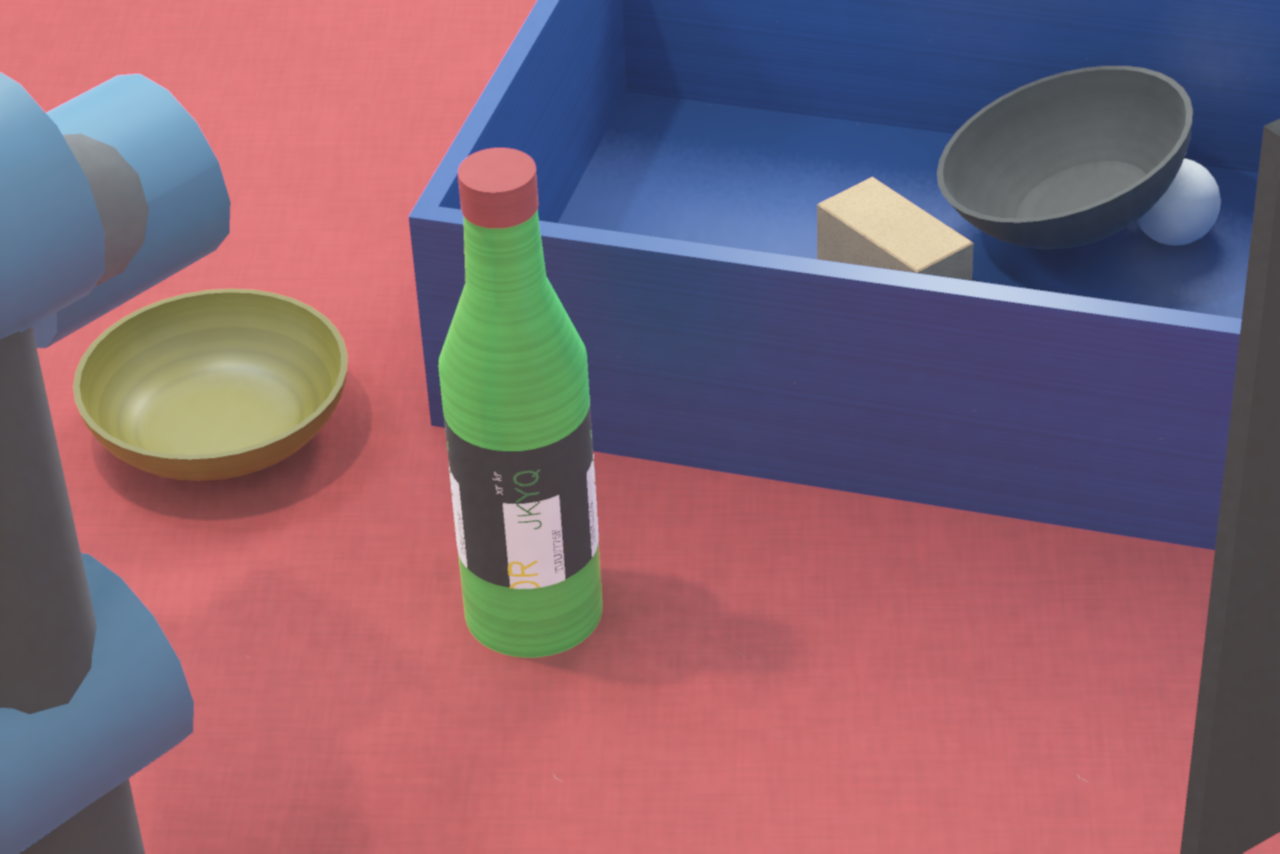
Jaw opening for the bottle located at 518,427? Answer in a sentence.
The width of the bottle located at 518,427 is 0.06m.
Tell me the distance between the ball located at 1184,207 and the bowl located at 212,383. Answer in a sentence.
The bowl located at 212,383 lies at a distance from the ball located at 1184,207 of about 0.48m.
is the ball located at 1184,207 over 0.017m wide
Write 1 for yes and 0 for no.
1
